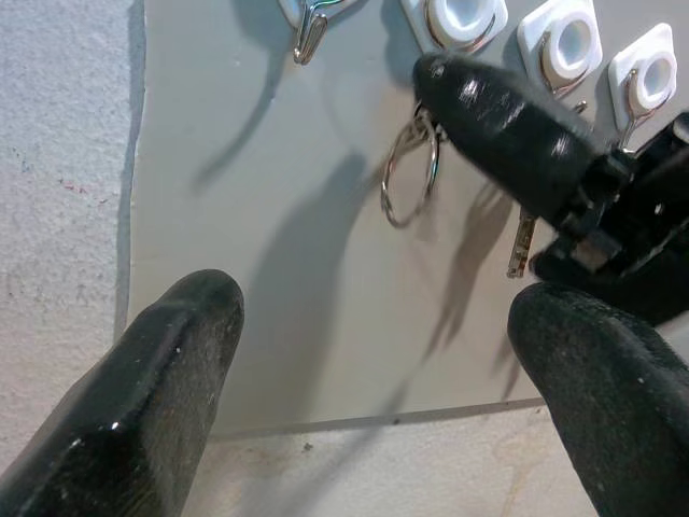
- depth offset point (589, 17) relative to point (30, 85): 0.06 m.
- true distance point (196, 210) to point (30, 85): 0.07 m.
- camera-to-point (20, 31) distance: 0.14 m.
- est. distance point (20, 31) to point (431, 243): 0.18 m.
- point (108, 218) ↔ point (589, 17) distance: 0.23 m.
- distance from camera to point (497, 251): 0.24 m.
